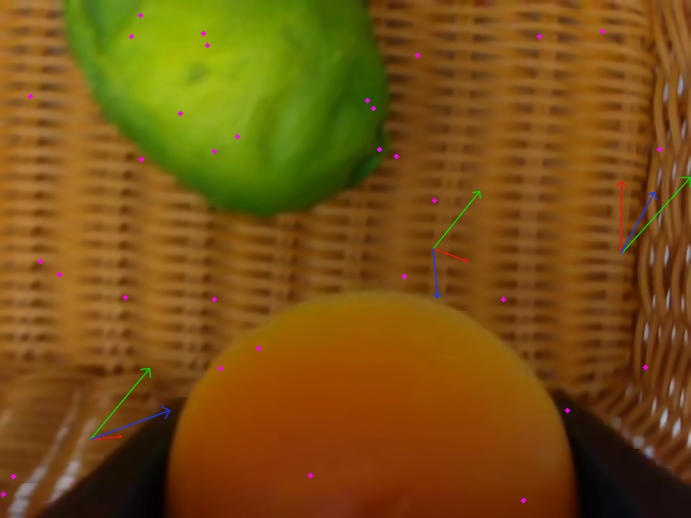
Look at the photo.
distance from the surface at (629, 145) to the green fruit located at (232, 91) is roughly 12.9 cm
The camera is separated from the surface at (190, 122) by 13.6 cm.
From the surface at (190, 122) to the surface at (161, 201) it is 6.6 cm.
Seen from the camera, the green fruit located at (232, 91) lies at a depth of 13.4 cm.
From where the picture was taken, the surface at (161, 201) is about 19.7 cm away.
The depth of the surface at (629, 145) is 20.1 cm.
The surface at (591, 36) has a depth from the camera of 19.9 cm.
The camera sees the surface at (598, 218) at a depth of 20.1 cm.
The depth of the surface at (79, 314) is 19.8 cm.
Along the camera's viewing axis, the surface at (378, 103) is 14.8 cm out.
